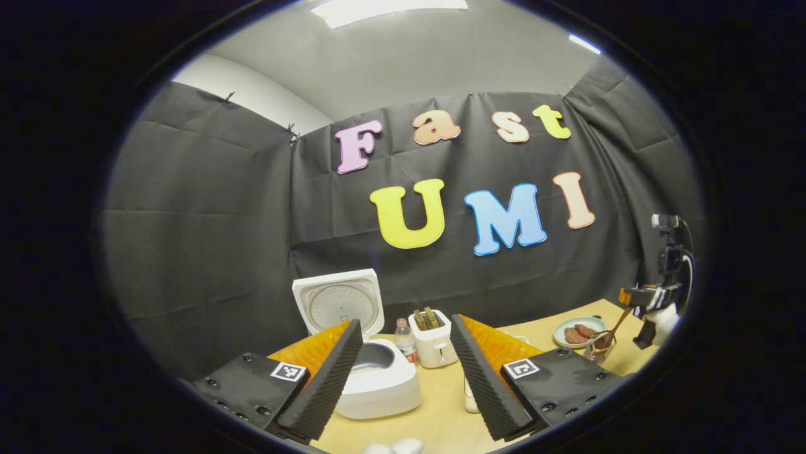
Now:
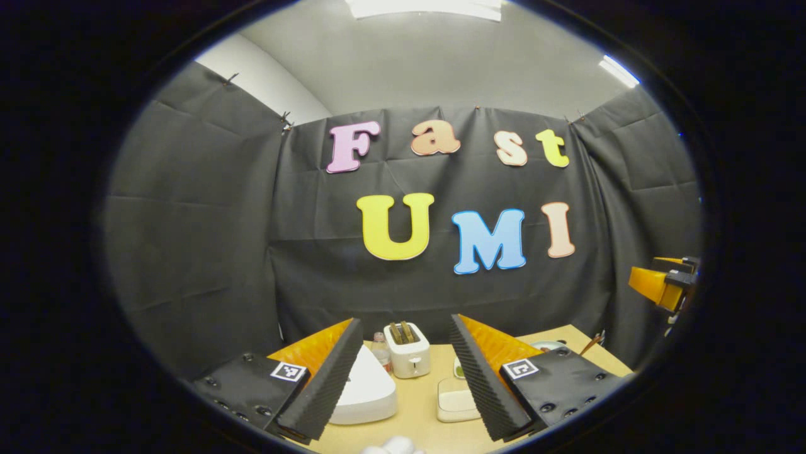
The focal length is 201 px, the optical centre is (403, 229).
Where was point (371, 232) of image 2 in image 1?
[387, 223]
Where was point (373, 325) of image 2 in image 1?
[397, 316]
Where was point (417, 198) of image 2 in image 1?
[427, 185]
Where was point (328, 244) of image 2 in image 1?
[348, 238]
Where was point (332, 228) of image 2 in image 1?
[349, 225]
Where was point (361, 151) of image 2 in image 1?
[368, 149]
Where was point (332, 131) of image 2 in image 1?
[337, 135]
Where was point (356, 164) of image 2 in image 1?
[365, 162]
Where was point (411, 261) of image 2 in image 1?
[430, 247]
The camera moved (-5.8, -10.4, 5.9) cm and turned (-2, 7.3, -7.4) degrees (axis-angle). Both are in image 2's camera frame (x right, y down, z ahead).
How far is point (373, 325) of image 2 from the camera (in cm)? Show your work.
In image 1: (397, 316)
Lens distortion: too large to triangulate
Depth ≈ 88.7 cm
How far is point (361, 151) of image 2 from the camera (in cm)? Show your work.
In image 1: (368, 149)
Lens distortion: too large to triangulate
Depth ≈ 93.1 cm
